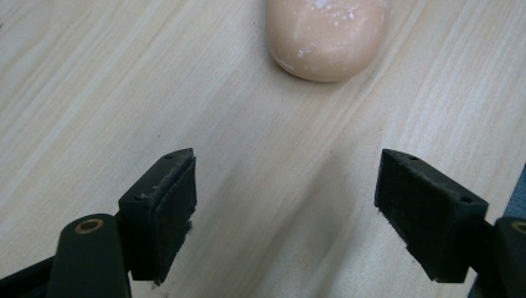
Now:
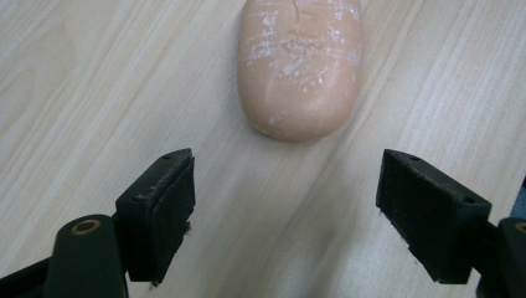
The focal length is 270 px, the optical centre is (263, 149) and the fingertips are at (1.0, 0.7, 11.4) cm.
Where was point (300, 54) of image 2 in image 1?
out of view
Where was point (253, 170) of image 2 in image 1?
[274, 111]
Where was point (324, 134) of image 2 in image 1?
[350, 73]
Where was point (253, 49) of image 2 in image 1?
out of view
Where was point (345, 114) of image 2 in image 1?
[372, 54]
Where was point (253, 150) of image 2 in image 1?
[275, 91]
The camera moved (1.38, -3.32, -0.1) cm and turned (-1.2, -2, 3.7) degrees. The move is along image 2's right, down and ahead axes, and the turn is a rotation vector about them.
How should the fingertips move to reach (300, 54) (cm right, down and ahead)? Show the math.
Same point in image 1: out of view, so can't triangulate
Estimated depth ≈ 11.4 cm
Right of the camera = (x − centre x) × depth / focal length = (300 − 263) × 11.4 / 270 = 1.6 cm
Down from the camera = (y − centre y) × depth / focal length = (54 − 149) × 11.4 / 270 = -4.0 cm
Offset = (right, down, depth) − fingertips = (1.6, -4.0, 11.4) − (1.0, 0.7, 11.4) = (0.6, -4.7, 0.0) cm
Between the fingers? no
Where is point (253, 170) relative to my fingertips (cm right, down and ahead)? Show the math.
Same point in image 1: (274, 111)
Lens distortion: small
With the camera's turn undone = (274, 111) rotated by (1.2, 2, -3.7) degrees = (281, 104)
Shift in y = 104 − 170 = -66 px
Pixels from centre = 104 − 149 = -45 px
Depth = (focal length × move down − pixels from centre × move ahead) / shift = (270 × (-3.32) − (-45) × (-0.1)) / (-66) = (-896.4 − 4.5) / (-66) = -900.9 / (-66) = 13.7 cm
Right of the camera = (x − centre x) × depth / focal length = (253 − 263) × 13.7 / 270 = -0.5 cm
Down from the camera = (y − centre y) × depth / focal length = (170 − 149) × 13.7 / 270 = 1.1 cm
Offset = (right, down, depth) − fingertips = (-0.5, 1.1, 13.7) − (1.0, 0.7, 11.4) = (-1.5, 0.4, 2.3) cm
Between the fingers? no
